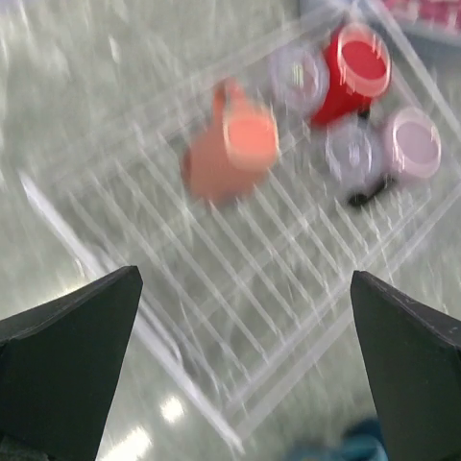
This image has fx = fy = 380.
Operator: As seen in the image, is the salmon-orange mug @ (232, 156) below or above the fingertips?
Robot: The salmon-orange mug @ (232, 156) appears above the fingertips in the image.
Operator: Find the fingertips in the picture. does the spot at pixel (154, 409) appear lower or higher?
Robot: The spot at pixel (154, 409) is lower in the picture.
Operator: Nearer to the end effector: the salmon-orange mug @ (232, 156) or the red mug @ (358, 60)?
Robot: That's the salmon-orange mug.
